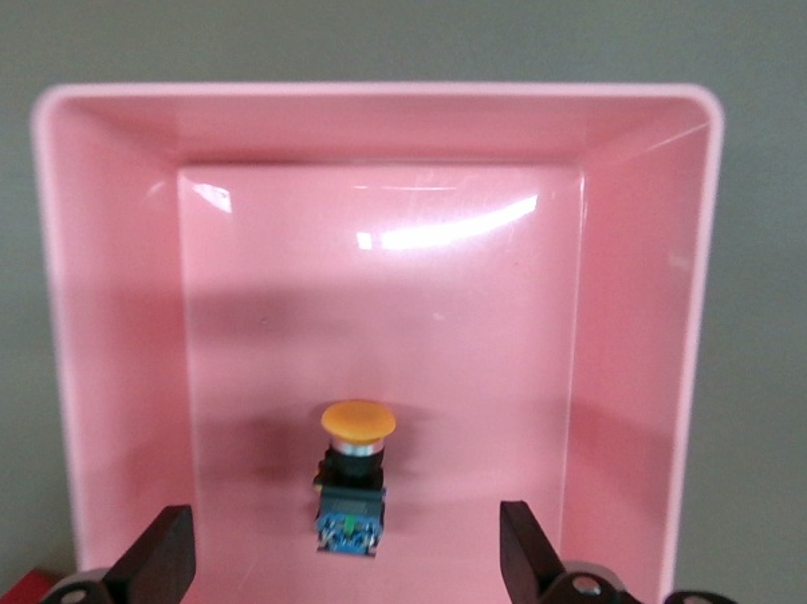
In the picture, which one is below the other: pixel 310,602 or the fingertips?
pixel 310,602
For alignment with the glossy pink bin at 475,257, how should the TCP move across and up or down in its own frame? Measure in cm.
6.3 centimetres right and 8.1 centimetres up
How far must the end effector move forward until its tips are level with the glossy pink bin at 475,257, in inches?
5.1 inches
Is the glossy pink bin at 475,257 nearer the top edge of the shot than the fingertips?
yes
